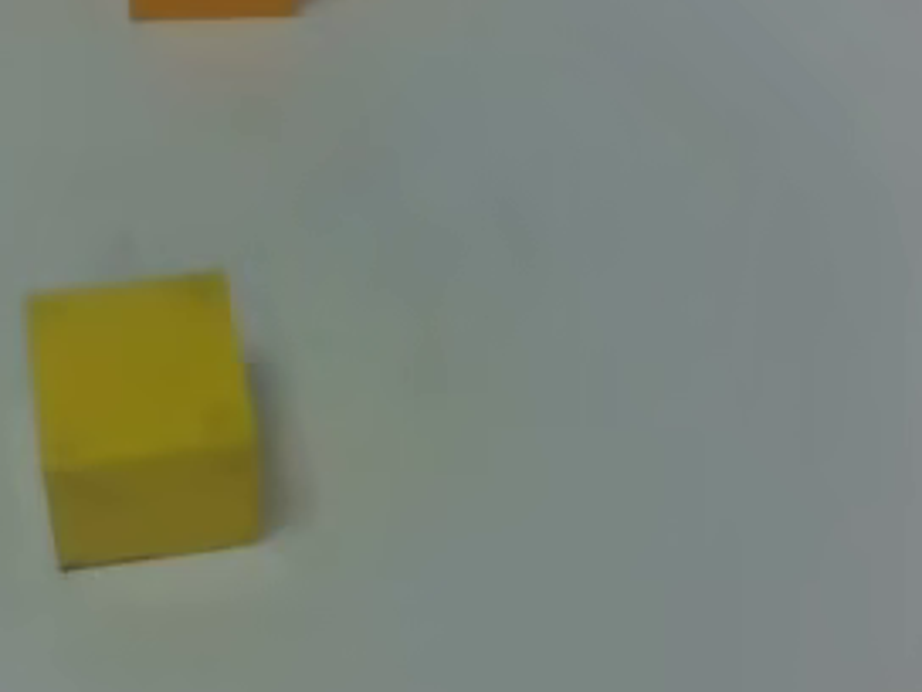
1. Camera-to-yellow cube at (144, 395) range?
A. 15.1 inches
B. 82.0 inches
C. 46.7 inches
D. 26.6 inches
A
2. Tell me how wide the yellow cube at (144, 395) is.
A. 0.8 inches
B. 1.6 inches
B
